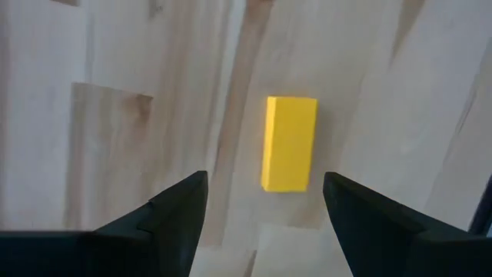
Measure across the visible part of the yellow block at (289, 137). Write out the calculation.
Actual size ≈ 6.0 cm
Endpoints: (285, 191), (292, 97)
Size in pixels = √((292 − 285)² + (191 − 97)²) = 94 px
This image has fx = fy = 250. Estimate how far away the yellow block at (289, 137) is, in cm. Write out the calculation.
Distance from the camera = focal length × actual size / size in pixels = 250 × 6.0 / 94 = 16.0 cm
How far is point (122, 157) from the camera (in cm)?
15.4
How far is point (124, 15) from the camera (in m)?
0.136
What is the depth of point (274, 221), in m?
0.183
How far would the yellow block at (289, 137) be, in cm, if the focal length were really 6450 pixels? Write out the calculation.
Distance from the camera = focal length × actual size / size in pixels = 6450 × 6.0 / 94 = 411.7 cm
